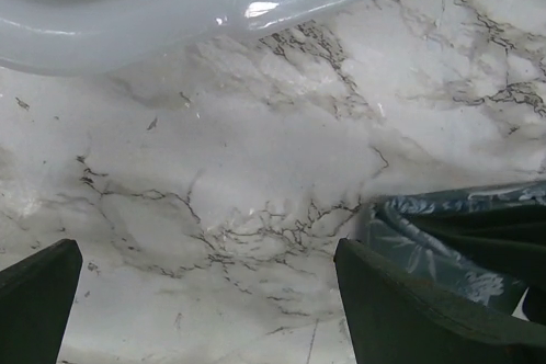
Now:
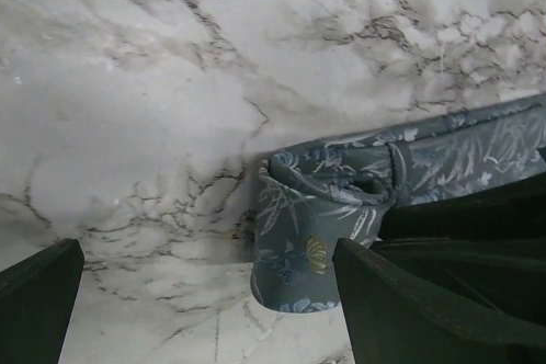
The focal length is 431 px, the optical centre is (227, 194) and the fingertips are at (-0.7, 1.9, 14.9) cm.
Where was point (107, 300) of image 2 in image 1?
[229, 289]
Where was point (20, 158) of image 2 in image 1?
[188, 169]
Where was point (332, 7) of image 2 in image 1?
[466, 72]
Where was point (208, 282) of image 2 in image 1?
[312, 293]
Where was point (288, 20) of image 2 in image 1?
[420, 82]
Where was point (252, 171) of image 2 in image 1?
[365, 207]
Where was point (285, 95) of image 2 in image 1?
[408, 146]
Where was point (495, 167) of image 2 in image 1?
out of view
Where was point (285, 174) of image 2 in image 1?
[394, 215]
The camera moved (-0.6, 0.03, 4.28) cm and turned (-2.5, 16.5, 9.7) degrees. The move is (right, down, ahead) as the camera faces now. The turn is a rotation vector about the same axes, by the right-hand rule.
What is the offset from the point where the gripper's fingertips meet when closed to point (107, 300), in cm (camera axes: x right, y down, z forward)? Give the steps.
Match in image 1: (229, 289)
Lens distortion: small
Without the rotation = (229, 289) rotated by (2.5, -16.5, -9.7) degrees = (118, 281)
Disparity in y = 281 - 300 = -19 px
Pixels from centre = 281 - 194 = 87 px
Depth = (focal length * move down - pixels from centre * move ahead) / disparity = (431 * 0.03 - 87 * 4.28) / (-19) = (12.93 - 372.36) / (-19) = -359.43 / (-19) = 18.9 cm
Right of the camera = (x - centre x) * depth / focal length = (107 - 227) * 18.9 / 431 = -5.3 cm
Down from the camera = (y - centre y) * depth / focal length = (300 - 194) * 18.9 / 431 = 4.6 cm
From the fingertips = (right, down, depth) - fingertips = (-5.3, 4.6, 18.9) - (-0.7, 1.9, 14.9) = (-4.6, 2.7, 4.0) cm
Between the fingers? no
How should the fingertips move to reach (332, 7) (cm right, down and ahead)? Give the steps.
Match in image 1: (466, 72)
Lens distortion: small
Without the rotation = (466, 72) rotated by (2.5, -16.5, -9.7) degrees = (303, 39)
Disparity in y = 39 - 7 = 32 px
Pixels from centre = 39 - 194 = -155 px
Depth = (focal length * move down - pixels from centre * move ahead) / disparity = (431 * 0.03 - (-155) * 4.28) / 32 = (12.93 - (-663.4)) / 32 = 676.33 / 32 = 21.1 cm
Right of the camera ≈ 5.2 cm
Down from the camera ≈ -9.3 cm
From the fingertips = (right, down, depth) - fingertips = (5.2, -9.3, 21.1) - (-0.7, 1.9, 14.9) = (5.9, -11.2, 6.2) cm
Between the fingers? no
